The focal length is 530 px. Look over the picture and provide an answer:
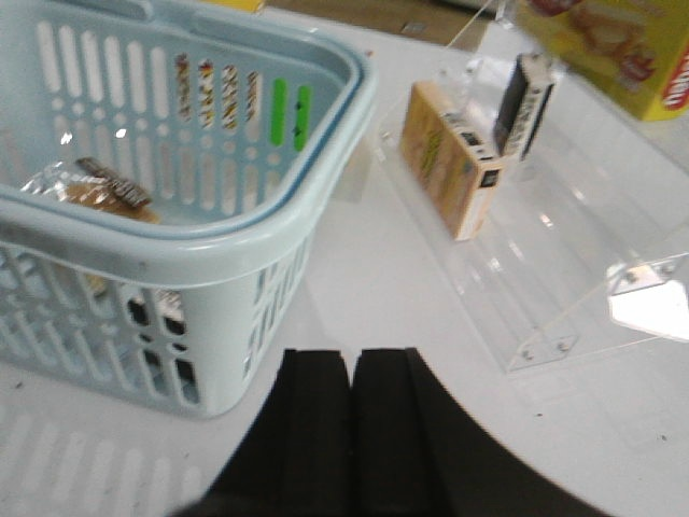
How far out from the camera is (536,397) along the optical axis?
1.287 feet

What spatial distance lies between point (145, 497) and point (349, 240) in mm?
267

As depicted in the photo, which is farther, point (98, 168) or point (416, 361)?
point (98, 168)

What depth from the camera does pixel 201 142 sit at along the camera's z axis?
42.5cm

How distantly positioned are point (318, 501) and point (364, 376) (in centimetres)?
3.4

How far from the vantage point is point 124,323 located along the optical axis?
0.279m

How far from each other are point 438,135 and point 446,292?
153mm

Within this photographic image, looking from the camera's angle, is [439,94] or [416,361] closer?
[416,361]

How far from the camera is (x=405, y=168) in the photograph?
1.909 ft

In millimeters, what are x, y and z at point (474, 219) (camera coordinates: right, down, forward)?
(123, -25, 489)

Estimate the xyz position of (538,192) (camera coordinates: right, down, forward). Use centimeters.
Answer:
(21.2, -5.8, 57.1)

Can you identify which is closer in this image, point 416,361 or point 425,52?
point 416,361

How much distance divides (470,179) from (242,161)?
0.195m

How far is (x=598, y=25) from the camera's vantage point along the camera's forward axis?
42.5cm

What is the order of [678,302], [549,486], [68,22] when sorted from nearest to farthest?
1. [549,486]
2. [68,22]
3. [678,302]

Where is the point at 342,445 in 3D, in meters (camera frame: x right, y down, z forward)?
(0.000, 0.031, 0.082)

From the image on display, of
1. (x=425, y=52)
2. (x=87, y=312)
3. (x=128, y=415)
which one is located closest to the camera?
(x=87, y=312)

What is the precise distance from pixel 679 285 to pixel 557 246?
0.113 m

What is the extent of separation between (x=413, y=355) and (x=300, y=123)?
12.11 inches

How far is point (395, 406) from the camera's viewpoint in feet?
0.305

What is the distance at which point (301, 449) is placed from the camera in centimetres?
8.1

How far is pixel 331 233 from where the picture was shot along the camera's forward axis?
501 millimetres

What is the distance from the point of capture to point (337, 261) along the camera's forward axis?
475 millimetres
